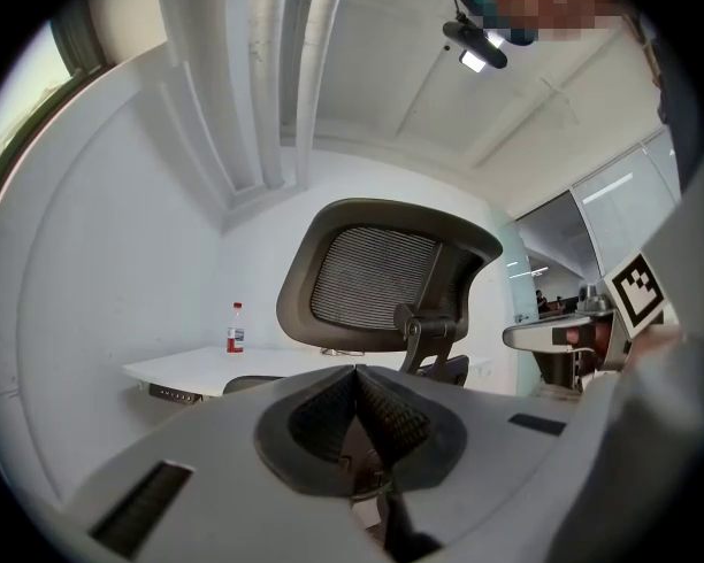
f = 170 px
How far is the chair seen at (377, 276) from me, looking through this camera? I need it in centimeters. Reply in plain English. -> In this image, the depth of the chair seen at (377, 276) is roughly 21.0cm.
How far is the red-capped bottle seen at (234, 330) from me, looking through this camera? I need it in centimeters. Reply in plain English. -> In this image, the depth of the red-capped bottle seen at (234, 330) is roughly 58.5cm.
How far is the spot at pixel (468, 192) from me, looking through this camera? I need it in centimeters. Reply in plain English. -> In this image, the depth of the spot at pixel (468, 192) is roughly 206.1cm.
How far is the spot at pixel (290, 221) from me, looking through this camera? I need it in centimeters. Reply in plain English. -> In this image, the depth of the spot at pixel (290, 221) is roughly 112.1cm.
